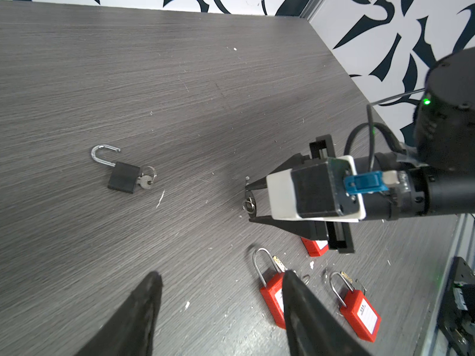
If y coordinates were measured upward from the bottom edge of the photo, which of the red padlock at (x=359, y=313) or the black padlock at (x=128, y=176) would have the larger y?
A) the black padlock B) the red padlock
A
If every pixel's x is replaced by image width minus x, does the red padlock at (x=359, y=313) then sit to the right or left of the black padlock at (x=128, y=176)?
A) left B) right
A
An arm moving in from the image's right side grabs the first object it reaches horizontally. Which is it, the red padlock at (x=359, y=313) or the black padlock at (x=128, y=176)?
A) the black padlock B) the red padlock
B
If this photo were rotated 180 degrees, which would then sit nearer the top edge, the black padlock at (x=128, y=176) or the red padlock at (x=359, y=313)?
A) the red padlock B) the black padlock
A
